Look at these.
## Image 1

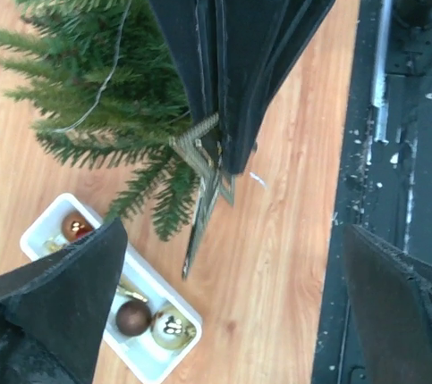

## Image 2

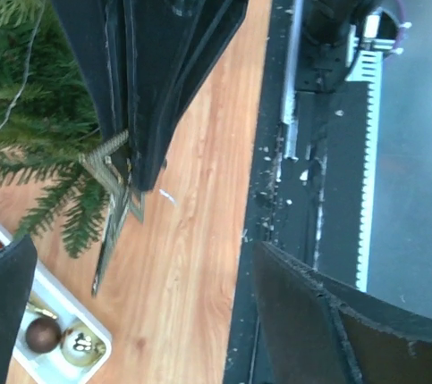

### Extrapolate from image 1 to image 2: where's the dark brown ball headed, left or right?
left

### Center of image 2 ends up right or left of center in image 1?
right

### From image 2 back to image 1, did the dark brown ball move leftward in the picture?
no

